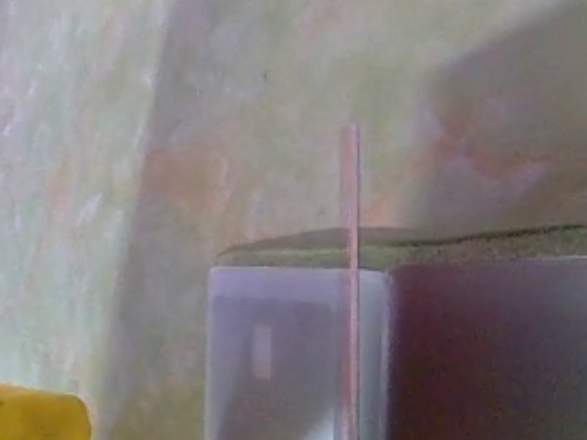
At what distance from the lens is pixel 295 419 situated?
0.154m

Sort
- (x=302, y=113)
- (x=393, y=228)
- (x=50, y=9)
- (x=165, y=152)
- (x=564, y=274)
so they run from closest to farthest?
(x=564, y=274)
(x=393, y=228)
(x=302, y=113)
(x=165, y=152)
(x=50, y=9)

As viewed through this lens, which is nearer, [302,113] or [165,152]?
[302,113]

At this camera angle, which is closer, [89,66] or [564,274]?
[564,274]

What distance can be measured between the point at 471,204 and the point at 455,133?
1.3 cm

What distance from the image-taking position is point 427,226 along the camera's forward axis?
144 millimetres

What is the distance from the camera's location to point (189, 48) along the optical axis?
242mm

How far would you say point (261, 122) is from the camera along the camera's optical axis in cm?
20.0

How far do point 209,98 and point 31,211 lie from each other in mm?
186

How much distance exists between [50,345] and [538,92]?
260 millimetres

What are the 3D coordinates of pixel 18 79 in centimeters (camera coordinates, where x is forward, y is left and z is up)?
(43.2, 13.9, 7.2)

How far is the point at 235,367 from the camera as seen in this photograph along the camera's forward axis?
0.175 m

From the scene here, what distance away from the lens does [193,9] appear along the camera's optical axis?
241 millimetres

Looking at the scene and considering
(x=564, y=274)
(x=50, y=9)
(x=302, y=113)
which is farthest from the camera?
(x=50, y=9)

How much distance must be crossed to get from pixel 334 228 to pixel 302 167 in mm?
19

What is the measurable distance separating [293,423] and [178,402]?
79 mm

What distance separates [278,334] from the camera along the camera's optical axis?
16.1 centimetres

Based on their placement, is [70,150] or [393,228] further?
[70,150]

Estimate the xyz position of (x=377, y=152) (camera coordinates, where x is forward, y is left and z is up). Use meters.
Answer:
(0.158, -0.016, 0.013)

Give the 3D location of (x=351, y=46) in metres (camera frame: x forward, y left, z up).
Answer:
(0.169, -0.012, 0.035)

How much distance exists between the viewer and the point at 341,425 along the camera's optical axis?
0.467ft

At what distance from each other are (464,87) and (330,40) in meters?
0.046

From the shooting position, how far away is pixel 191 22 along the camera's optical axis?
242 millimetres
